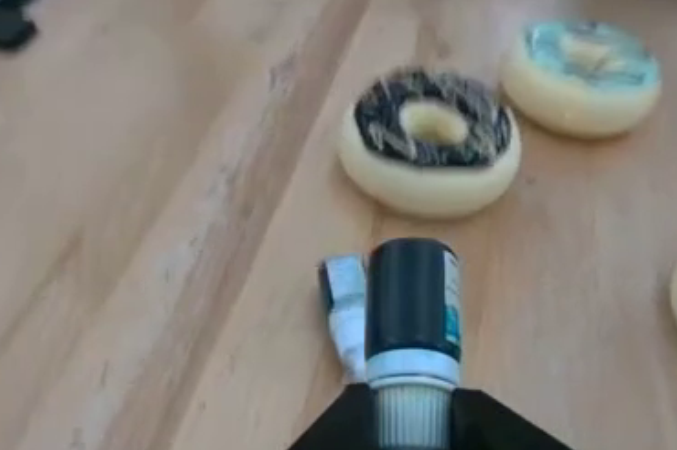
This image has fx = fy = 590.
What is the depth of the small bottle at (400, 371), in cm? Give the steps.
Real size: about 1.7 cm
Edges: (366, 371), (458, 371)
Size in the image = 458 - 366 = 92 px
Distance from the camera = focal length * real size / size in the image = 590 * 1.7 / 92 = 10.9 cm
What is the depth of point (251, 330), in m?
0.22
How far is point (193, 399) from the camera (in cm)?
20.4
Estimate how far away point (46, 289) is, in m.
0.23
